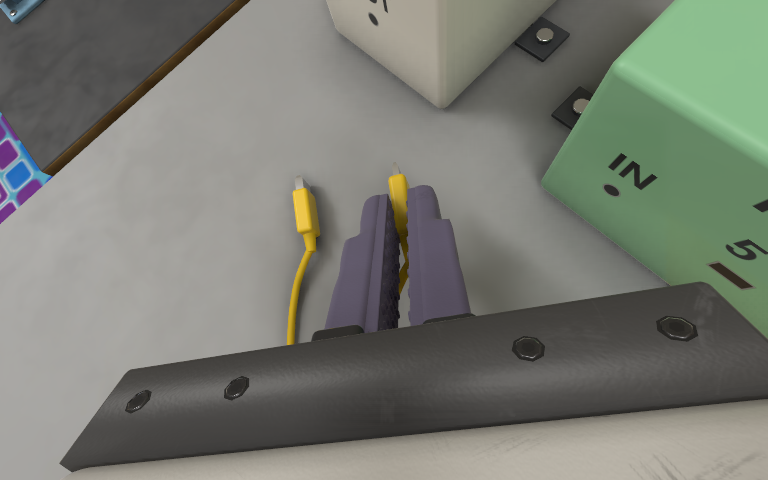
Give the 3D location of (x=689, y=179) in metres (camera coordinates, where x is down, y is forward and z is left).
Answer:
(-0.020, 0.121, -0.101)

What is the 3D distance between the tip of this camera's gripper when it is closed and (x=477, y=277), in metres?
0.067

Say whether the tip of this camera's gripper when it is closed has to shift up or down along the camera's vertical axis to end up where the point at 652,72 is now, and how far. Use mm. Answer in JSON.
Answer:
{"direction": "up", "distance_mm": 37}

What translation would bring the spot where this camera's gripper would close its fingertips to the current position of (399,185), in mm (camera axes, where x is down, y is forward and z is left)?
(-11, -2, 2)

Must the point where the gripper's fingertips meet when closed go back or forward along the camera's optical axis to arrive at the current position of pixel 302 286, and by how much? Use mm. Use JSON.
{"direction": "forward", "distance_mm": 56}

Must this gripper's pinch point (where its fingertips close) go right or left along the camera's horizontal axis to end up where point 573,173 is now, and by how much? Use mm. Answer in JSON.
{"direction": "right", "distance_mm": 78}

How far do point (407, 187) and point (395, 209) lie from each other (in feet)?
0.036

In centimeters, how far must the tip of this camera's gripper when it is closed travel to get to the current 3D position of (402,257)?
5.5

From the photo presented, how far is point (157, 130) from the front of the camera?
0.832ft

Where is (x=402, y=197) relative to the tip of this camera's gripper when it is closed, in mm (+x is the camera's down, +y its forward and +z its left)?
(-5, -3, 0)

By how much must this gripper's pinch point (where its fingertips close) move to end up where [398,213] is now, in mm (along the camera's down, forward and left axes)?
(1, -5, 2)

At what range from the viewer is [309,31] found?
255 mm

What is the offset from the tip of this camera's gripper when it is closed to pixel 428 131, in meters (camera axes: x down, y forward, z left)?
(-0.053, 0.068, -0.019)

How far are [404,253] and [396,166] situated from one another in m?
0.038

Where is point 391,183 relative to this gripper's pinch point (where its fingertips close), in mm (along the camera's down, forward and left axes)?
(-12, 0, 5)

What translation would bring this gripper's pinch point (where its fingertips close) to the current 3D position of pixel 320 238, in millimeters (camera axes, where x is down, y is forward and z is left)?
(11, 62, 45)

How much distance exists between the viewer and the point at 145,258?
0.229 meters

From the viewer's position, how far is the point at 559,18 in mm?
226

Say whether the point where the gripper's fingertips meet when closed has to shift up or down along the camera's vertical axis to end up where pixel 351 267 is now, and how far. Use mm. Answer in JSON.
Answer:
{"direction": "down", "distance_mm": 20}
